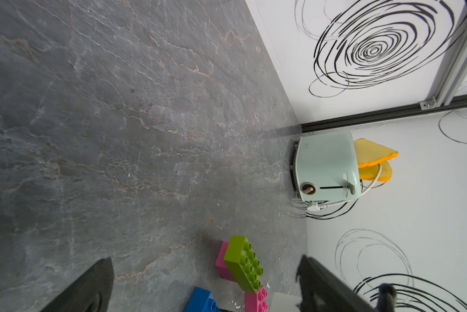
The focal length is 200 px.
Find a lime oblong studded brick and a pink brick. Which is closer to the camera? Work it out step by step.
Lime oblong studded brick: at (241, 261), depth ≈ 21.9 cm
Pink brick: at (255, 304), depth ≈ 28.4 cm
Compare the depths: 21.9 < 28.4
Closer to the camera: lime oblong studded brick
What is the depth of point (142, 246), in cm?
16.5
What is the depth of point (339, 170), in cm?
52.8
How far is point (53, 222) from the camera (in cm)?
11.8
